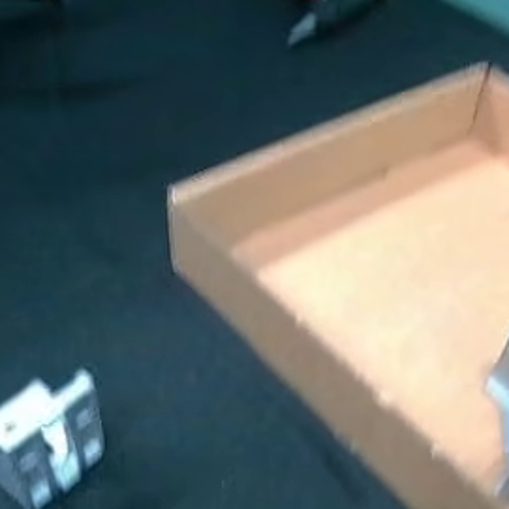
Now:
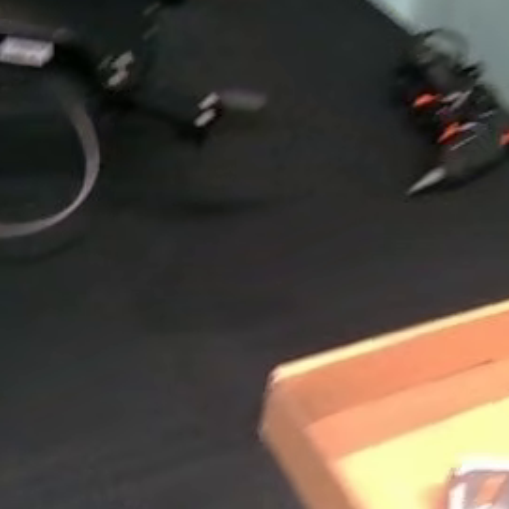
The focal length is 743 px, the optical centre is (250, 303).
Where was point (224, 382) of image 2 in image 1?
[129, 232]
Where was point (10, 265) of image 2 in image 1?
out of view
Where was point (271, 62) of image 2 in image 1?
out of view
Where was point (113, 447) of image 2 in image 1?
[28, 305]
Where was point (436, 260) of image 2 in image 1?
[322, 98]
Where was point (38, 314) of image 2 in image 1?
out of view
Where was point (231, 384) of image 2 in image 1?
[137, 232]
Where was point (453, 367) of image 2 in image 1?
[351, 179]
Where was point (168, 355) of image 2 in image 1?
[69, 220]
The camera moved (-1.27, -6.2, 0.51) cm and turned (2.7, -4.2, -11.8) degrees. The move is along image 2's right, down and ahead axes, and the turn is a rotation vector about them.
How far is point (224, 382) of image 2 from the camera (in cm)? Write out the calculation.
Same point in image 1: (129, 232)
Lens distortion: small
Corrected for the turn = (129, 232) rotated by (-2.7, 4.2, 11.8) degrees = (198, 250)
Disparity in y = 250 - 382 = -132 px
Pixels from centre = 250 - 303 = -53 px
Depth = (focal length * move down - pixels from centre * move ahead) / disparity = (743 * (-6.2) - (-53) * 0.51) / (-132) = (-4606.6 - (-27.03)) / (-132) = -4579.57 / (-132) = 34.7 cm
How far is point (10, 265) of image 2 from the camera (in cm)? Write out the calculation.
Same point in image 1: out of view, so can't triangulate
Depth ~ 38.2 cm
